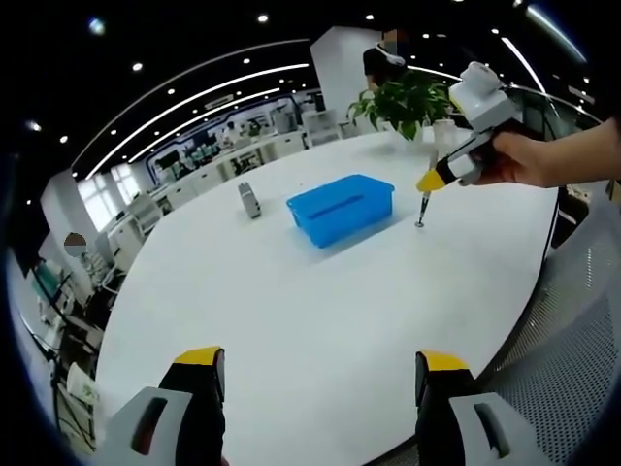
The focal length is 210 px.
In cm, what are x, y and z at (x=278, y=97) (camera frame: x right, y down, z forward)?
(-117.4, -420.2, 432.4)

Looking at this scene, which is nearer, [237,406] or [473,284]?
[237,406]

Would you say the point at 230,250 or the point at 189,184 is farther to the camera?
the point at 189,184

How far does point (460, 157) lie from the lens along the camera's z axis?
17.5cm

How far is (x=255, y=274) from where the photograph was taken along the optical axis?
315 mm

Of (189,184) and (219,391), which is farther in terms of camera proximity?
(189,184)

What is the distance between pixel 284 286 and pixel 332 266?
0.239 ft

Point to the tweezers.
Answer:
(423, 205)

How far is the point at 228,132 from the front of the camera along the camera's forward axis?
4.317 metres

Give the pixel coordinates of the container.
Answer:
(342, 206)

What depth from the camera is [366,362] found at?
0.572 ft

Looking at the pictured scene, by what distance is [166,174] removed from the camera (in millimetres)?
3949

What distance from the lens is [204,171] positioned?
2146 mm

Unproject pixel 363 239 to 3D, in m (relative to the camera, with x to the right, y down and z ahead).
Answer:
(0.065, -0.020, 0.320)

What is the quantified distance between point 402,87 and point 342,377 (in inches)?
31.51

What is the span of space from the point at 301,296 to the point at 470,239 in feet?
0.885

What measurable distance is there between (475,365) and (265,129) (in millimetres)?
5894

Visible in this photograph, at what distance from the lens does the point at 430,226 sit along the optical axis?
0.307 metres

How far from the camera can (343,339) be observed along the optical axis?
200mm
